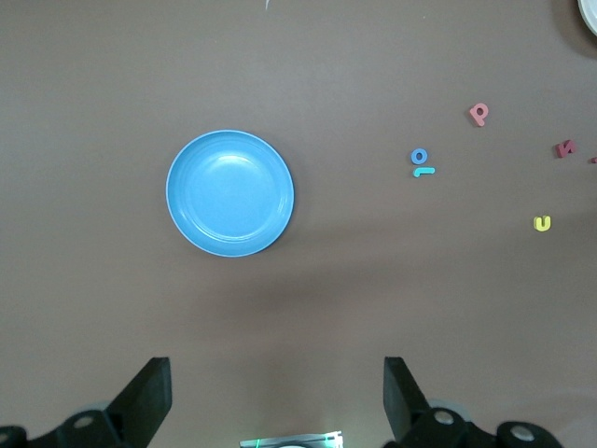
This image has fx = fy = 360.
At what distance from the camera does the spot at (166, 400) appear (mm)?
146mm
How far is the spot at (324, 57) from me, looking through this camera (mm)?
540mm
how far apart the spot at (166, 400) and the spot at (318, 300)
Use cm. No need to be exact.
49cm
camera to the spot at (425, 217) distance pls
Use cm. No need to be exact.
59cm
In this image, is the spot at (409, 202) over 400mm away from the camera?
yes
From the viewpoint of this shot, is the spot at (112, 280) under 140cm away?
yes
